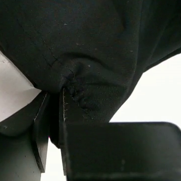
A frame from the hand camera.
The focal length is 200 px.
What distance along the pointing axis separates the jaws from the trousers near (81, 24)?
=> 2.8 centimetres.
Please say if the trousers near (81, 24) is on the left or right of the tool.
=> Right.
